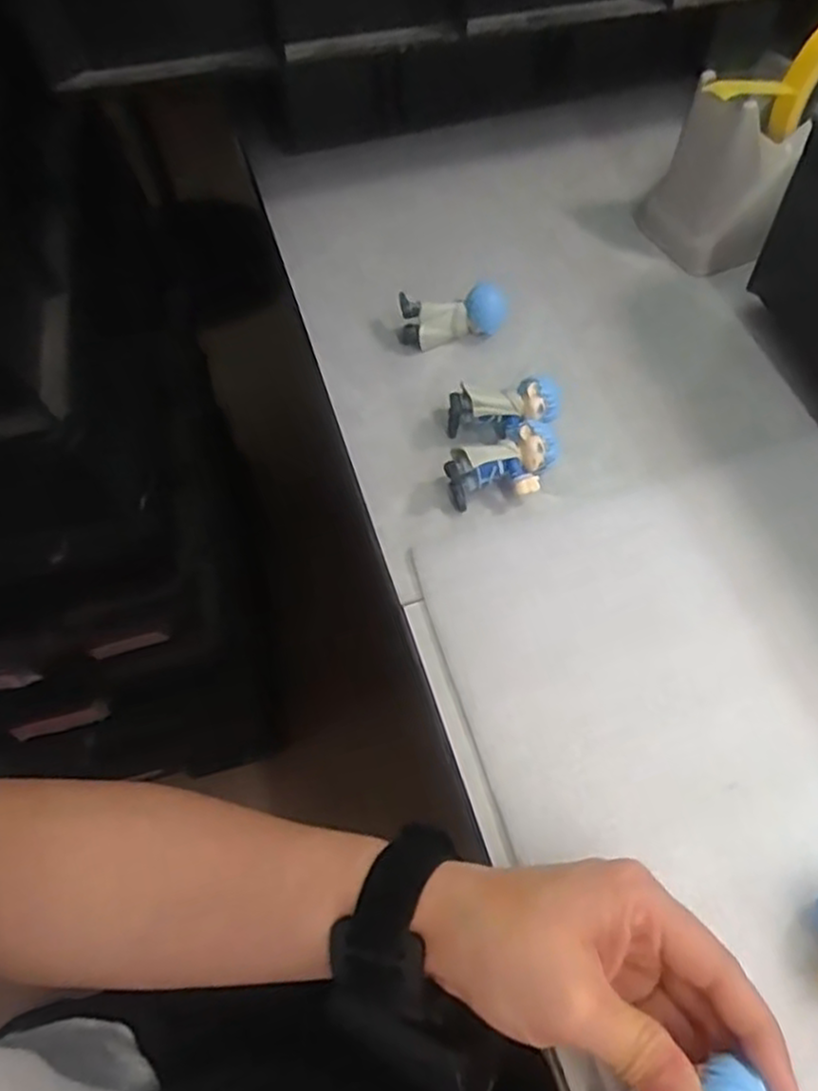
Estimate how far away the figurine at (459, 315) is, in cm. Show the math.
Edge pixels: (399, 327), (507, 312)
Real span ≈ 6.6 cm
Span in the image = √((507 - 399)² + (327 - 312)²) = 109 px
Focal length ≈ 730 px
Distance from the camera = focal length · real span / span in the image = 730 · 6.6 / 109 = 44.2 cm
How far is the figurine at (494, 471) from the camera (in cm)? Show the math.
Edge pixels: (445, 478), (557, 449)
Real span ≈ 6.1 cm
Span in the image = √((557 - 445)² + (478 - 449)²) = 116 px
Distance from the camera = focal length · real span / span in the image = 730 · 6.1 / 116 = 38.4 cm
